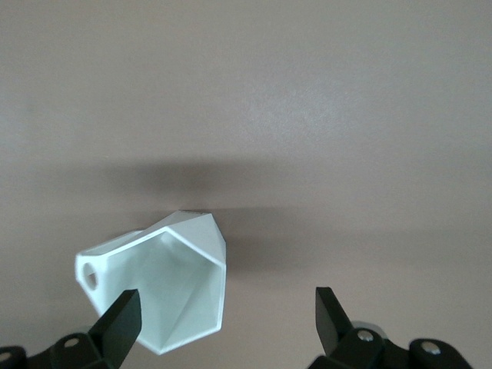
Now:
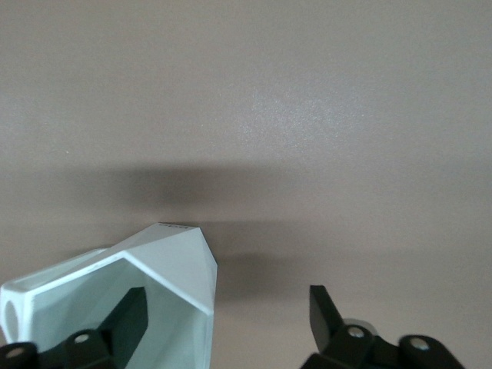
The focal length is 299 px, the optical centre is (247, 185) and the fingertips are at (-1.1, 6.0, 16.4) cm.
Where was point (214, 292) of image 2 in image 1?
[225, 259]
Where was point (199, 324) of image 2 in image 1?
[214, 280]
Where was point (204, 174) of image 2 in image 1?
[216, 168]
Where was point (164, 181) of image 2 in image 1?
[182, 176]
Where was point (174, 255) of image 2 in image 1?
[196, 232]
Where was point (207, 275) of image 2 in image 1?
[220, 246]
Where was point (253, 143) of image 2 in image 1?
[257, 141]
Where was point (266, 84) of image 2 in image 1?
[266, 92]
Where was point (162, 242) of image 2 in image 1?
[188, 222]
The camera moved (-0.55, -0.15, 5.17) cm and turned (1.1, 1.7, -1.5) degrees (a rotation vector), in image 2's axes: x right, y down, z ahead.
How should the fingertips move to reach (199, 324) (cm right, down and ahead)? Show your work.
Same point in image 1: (214, 280)
Lens distortion: small
Without the rotation = (214, 280) rotated by (-1.1, -1.7, 1.5) degrees = (202, 286)
Disparity in y = 286 − 324 = -38 px
Pixels from centre = 286 − 185 = 101 px
Depth = (focal length × move down − pixels from centre × move ahead) / disparity = (299 × (-0.15) − 101 × 5.17) / (-38) = (-44.85 − 522.17) / (-38) = -567.02 / (-38) = 14.9 cm
Right of the camera = (x − centre x) × depth / focal length = (199 − 247) × 14.9 / 299 = -2.4 cm
Down from the camera = (y − centre y) × depth / focal length = (324 − 185) × 14.9 / 299 = 6.9 cm
Offset = (right, down, depth) − fingertips = (-2.4, 6.9, 14.9) − (-1.1, 6.0, 16.4) = (-1.3, 0.9, -1.5) cm
Between the fingers? yes
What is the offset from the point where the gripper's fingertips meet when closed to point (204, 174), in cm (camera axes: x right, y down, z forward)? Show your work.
Same point in image 1: (216, 168)
Lens distortion: small
Without the rotation = (216, 168) rotated by (-1.1, -1.7, 1.5) degrees = (207, 173)
Disparity in x = 207 − 204 = 3 px, too small to triangulate
Estimated depth ≈ 21.2 cm
Right of the camera = (x − centre x) × depth / focal length = (204 − 247) × 21.2 / 299 = -3.0 cm
Down from the camera = (y − centre y) × depth / focal length = (174 − 185) × 21.2 / 299 = -0.8 cm
Offset = (right, down, depth) − fingertips = (-3.0, -0.8, 21.2) − (-1.1, 6.0, 16.4) = (-1.9, -6.8, 4.8) cm
Between the fingers? no
